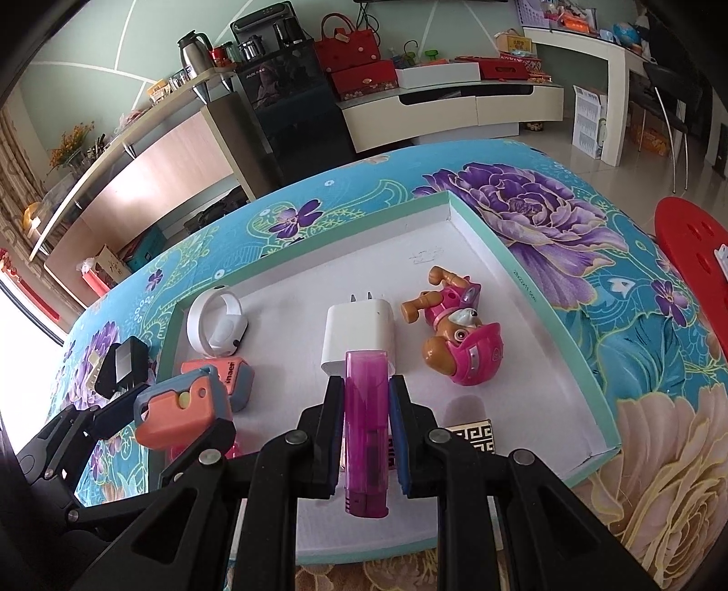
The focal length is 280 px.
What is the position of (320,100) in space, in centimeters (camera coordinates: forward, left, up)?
(87.6, 17.2, 85.4)

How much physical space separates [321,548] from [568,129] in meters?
2.175

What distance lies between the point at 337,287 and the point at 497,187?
195 millimetres

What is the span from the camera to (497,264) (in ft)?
0.597

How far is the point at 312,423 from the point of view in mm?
86

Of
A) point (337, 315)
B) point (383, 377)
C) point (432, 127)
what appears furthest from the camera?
point (432, 127)

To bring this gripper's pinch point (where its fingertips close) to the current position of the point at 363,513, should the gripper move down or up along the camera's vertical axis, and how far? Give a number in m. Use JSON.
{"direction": "down", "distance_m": 0.051}

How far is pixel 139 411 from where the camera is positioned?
0.408 ft

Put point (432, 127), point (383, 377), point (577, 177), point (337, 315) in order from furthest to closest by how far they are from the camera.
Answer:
point (432, 127)
point (577, 177)
point (337, 315)
point (383, 377)

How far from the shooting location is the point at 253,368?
0.201 m

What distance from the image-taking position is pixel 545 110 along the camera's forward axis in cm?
99.7

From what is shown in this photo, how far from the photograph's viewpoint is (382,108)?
967 mm

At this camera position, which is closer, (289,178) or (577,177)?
(577,177)

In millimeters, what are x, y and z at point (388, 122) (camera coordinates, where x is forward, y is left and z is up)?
(1023, -113, 841)

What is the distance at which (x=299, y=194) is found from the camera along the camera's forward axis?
0.330 metres

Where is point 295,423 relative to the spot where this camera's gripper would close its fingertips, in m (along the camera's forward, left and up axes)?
(0.037, 0.045, -0.035)

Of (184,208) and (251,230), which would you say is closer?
(251,230)

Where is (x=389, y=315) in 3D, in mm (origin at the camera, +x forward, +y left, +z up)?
(169, -16, -2)

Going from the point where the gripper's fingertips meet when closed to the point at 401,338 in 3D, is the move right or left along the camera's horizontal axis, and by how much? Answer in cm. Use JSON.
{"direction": "right", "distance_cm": 2.4}

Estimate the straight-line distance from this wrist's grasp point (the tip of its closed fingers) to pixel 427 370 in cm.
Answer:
5.1

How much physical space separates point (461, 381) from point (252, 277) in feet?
0.652

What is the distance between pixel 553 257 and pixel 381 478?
19.9cm

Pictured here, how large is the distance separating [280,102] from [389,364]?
1158mm

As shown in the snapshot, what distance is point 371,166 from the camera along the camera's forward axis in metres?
0.324

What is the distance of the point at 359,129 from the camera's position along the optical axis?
1.032 metres

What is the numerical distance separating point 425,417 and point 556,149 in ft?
5.502

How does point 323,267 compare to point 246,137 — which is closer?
point 323,267
